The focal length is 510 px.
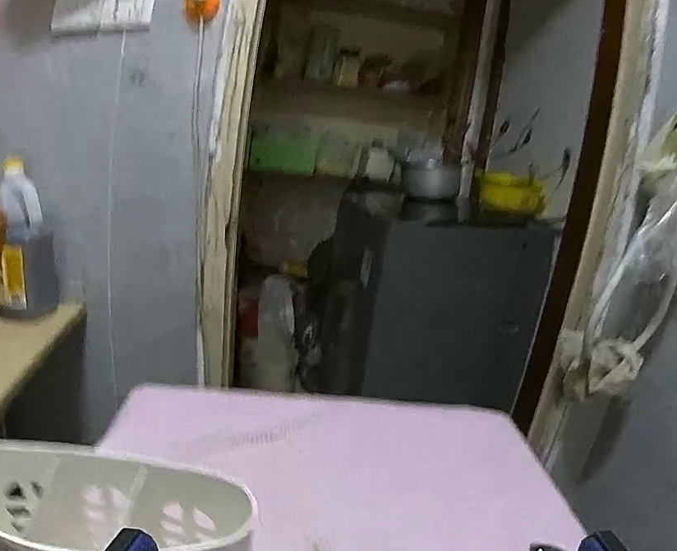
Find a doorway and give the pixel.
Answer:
(425, 145)

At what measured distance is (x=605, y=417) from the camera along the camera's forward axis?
979 millimetres

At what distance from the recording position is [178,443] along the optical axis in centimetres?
45.3

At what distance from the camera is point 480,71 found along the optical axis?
191.4 centimetres

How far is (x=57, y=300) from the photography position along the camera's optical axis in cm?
74.2

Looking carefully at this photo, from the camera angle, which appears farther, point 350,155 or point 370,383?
point 350,155

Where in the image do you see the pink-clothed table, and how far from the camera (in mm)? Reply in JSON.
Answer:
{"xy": [376, 459], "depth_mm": 481}

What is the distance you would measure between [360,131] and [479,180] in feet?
2.663

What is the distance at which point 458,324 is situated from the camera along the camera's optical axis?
4.307 ft

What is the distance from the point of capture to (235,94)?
75.9cm

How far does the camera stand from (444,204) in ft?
4.828

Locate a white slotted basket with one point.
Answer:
(98, 541)

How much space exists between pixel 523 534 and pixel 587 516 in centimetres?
75.5

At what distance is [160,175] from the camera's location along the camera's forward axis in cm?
76.3

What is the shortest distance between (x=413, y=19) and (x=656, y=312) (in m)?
1.661

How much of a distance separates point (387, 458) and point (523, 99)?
151.8cm

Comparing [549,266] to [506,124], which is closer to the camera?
[549,266]

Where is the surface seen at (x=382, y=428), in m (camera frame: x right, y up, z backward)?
(0.048, -0.168, -0.537)

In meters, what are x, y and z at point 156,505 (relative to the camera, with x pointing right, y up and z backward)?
(-0.110, -0.129, -0.262)

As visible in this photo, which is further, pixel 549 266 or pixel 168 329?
pixel 549 266
